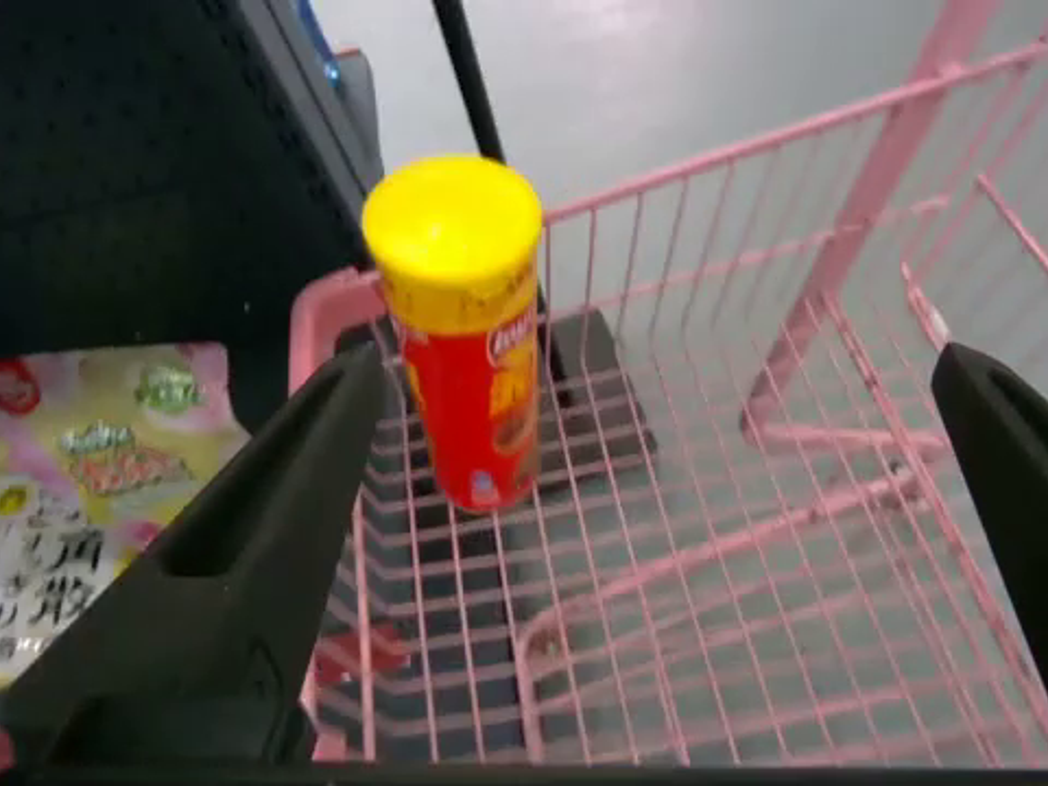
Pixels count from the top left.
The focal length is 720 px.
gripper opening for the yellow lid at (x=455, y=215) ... 6.2 cm.
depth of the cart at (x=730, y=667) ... 91.8 cm.
